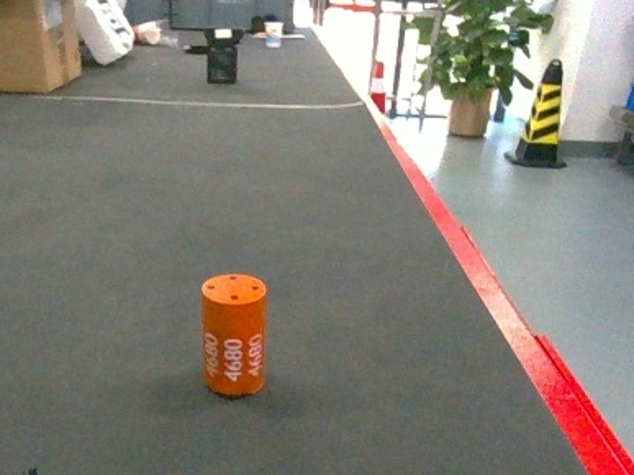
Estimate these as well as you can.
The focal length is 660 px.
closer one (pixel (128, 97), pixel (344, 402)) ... Pixel (344, 402).
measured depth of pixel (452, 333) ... 58.7 cm.
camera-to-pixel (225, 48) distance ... 169.5 cm.
